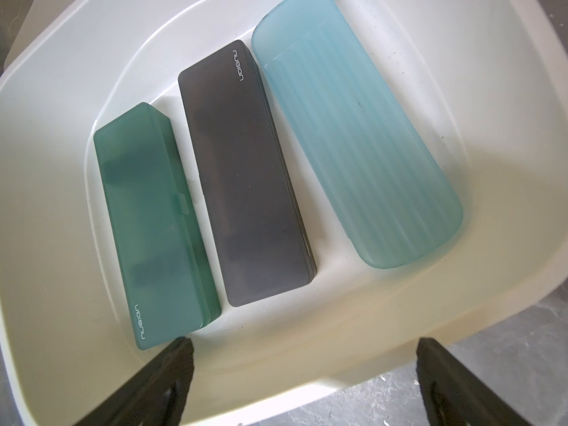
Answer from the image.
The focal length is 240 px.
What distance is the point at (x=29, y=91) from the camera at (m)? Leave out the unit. 0.220
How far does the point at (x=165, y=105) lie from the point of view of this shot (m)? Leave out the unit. 0.256
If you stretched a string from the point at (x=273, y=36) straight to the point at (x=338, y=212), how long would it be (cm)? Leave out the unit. 14.9
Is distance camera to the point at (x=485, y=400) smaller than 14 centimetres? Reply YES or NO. YES
